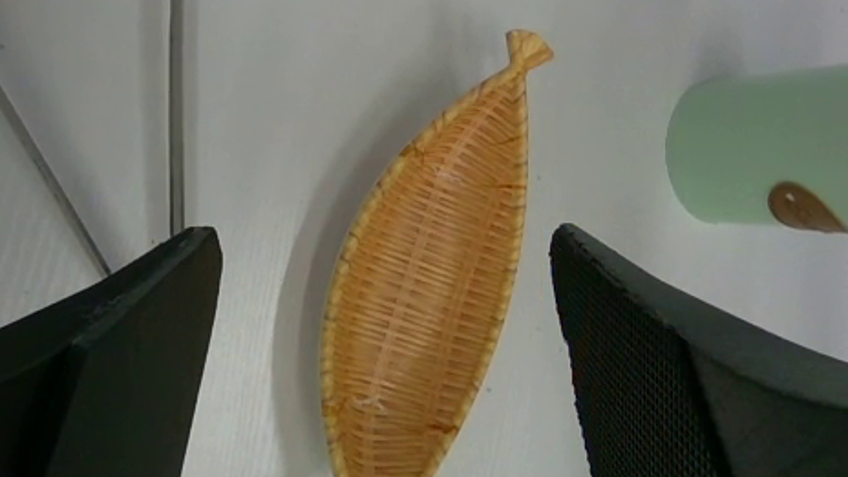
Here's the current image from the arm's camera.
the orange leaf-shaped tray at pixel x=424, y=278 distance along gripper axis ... 12.2 centimeters.
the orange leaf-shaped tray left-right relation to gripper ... Right.
